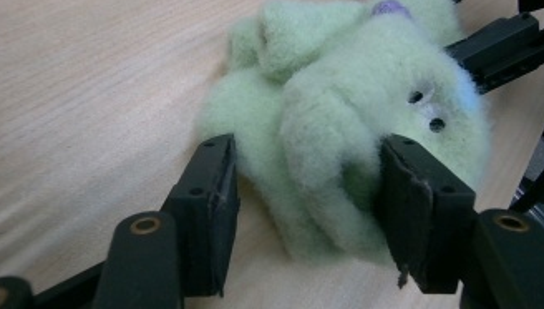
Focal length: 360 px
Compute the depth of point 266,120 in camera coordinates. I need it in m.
0.103 m
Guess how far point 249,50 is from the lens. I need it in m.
0.122 m
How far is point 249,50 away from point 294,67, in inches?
0.8 in
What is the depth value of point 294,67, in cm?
11.3 cm
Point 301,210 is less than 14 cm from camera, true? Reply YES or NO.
YES
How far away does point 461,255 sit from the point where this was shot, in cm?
7.0 cm
